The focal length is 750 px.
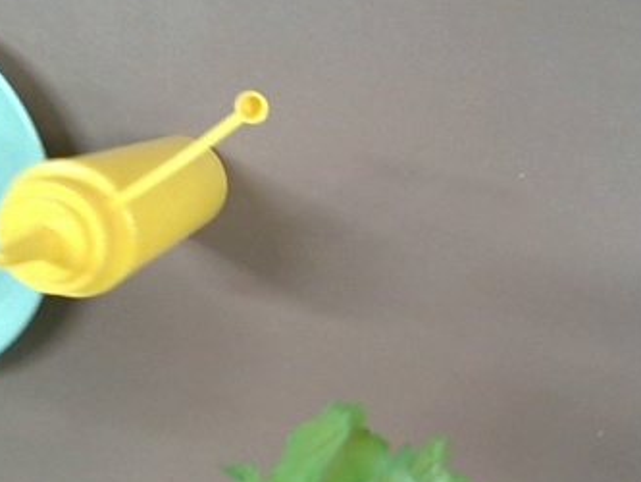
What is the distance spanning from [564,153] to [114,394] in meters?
0.274

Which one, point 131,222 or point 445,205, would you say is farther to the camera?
point 445,205

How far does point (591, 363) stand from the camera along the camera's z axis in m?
0.376

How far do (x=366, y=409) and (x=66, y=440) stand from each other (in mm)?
179

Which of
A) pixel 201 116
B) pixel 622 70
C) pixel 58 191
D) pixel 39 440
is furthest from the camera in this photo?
pixel 39 440

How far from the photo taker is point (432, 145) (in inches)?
14.45

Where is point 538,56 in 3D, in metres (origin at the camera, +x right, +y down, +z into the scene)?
(0.101, -0.085, 0.354)

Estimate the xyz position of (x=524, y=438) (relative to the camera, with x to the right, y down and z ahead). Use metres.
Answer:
(0.110, 0.106, 0.389)

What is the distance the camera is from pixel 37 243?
0.240 m

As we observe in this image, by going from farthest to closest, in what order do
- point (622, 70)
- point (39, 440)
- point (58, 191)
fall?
point (39, 440) → point (622, 70) → point (58, 191)

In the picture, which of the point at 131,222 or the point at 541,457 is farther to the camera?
the point at 541,457

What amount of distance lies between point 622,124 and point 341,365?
7.22 inches

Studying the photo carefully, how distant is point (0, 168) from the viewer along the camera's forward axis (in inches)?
15.41

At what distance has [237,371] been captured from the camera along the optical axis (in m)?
0.405

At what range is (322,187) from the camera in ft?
1.241

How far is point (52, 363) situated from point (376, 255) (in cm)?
19.5

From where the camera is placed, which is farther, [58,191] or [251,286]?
[251,286]

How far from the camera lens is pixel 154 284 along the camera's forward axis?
40.3cm

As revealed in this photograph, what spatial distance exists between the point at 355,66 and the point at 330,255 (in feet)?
0.304

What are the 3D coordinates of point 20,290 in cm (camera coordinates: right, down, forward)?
(-15.8, 2.7, 39.6)

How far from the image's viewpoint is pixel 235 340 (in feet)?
1.317

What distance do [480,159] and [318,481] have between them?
22.9cm

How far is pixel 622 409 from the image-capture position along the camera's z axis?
0.379 metres
